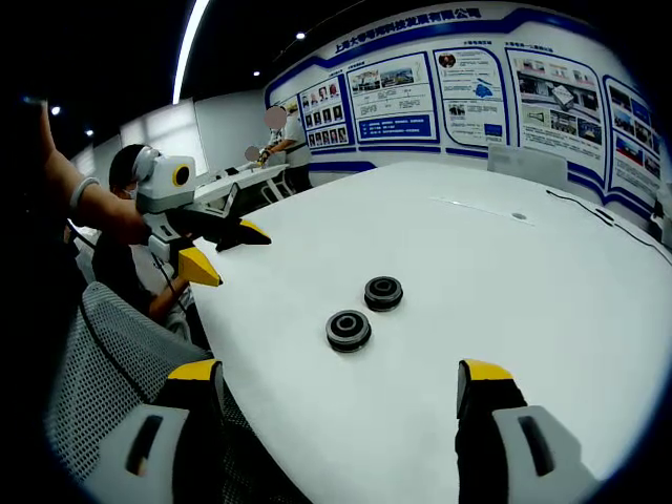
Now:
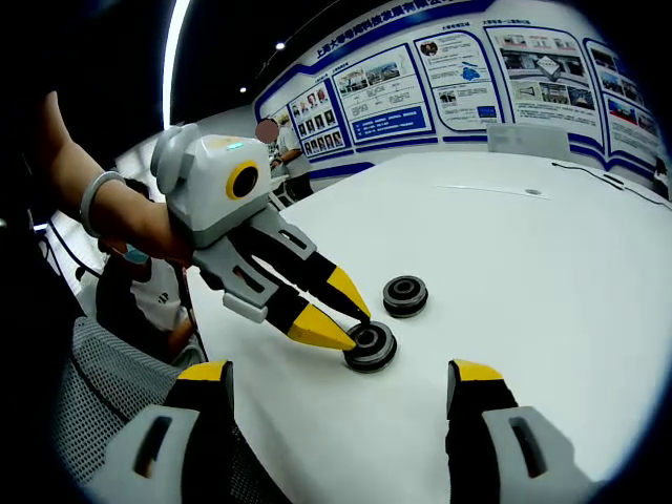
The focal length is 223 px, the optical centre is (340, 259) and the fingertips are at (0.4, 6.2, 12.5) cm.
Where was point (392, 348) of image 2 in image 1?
[367, 333]
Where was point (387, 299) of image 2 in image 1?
[368, 294]
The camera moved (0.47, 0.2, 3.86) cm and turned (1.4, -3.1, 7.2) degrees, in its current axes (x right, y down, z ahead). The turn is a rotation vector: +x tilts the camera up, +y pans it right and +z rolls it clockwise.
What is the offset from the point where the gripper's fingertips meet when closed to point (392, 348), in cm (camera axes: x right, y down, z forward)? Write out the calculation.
In image 1: (367, 333)
Lens distortion: too large to triangulate
Estimated depth ≈ 15.6 cm
Right of the camera ≈ 4.0 cm
Down from the camera ≈ 6.7 cm
From the fingertips = (right, down, depth) - fingertips = (4.0, 6.7, 15.6) - (0.4, 6.2, 12.5) = (3.6, 0.5, 3.1) cm
Between the fingers? no
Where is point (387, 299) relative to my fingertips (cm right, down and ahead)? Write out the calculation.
In image 1: (368, 294)
Lens distortion: small
Without the rotation = (368, 294) rotated by (-1.4, 3.1, -7.2) degrees = (385, 295)
Disparity in y = 295 - 299 = -4 px, too small to triangulate
Estimated depth ≈ 19.8 cm
Right of the camera ≈ 4.4 cm
Down from the camera ≈ 3.7 cm
From the fingertips = (right, down, depth) - fingertips = (4.4, 3.7, 19.8) - (0.4, 6.2, 12.5) = (4.0, -2.5, 7.3) cm
Between the fingers? no
